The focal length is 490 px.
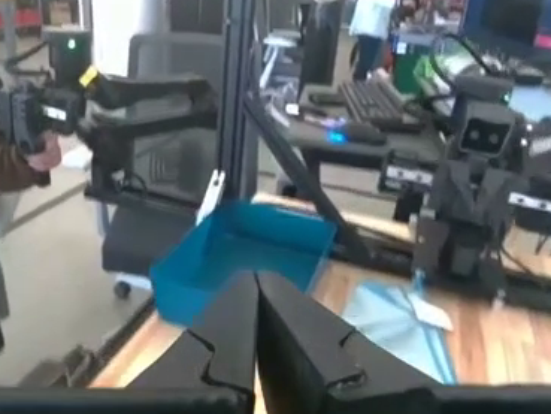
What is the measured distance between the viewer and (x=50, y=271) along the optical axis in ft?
6.395

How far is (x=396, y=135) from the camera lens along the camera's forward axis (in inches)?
48.53

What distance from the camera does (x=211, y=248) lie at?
0.748m

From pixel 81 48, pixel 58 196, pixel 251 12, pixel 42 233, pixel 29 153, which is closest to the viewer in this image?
pixel 251 12

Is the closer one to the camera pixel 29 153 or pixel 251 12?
pixel 251 12

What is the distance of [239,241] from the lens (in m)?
0.794

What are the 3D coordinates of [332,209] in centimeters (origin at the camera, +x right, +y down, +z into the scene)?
(8.3, 0.5, 76.5)

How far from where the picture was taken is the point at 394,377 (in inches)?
2.48

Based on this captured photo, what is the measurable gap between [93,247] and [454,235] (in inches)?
71.12

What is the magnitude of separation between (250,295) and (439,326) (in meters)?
0.622

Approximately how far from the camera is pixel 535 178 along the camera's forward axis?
548 mm

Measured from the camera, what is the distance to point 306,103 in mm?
1411

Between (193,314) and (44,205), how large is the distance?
2.225 m

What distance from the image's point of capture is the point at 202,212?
736mm

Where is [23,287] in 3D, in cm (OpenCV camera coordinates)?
(-101.3, 32.6, 182.7)

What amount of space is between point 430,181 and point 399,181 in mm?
33

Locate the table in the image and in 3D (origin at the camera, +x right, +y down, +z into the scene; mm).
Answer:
[302,317], at (4, 18, 81)

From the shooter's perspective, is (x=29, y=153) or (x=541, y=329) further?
(x=29, y=153)
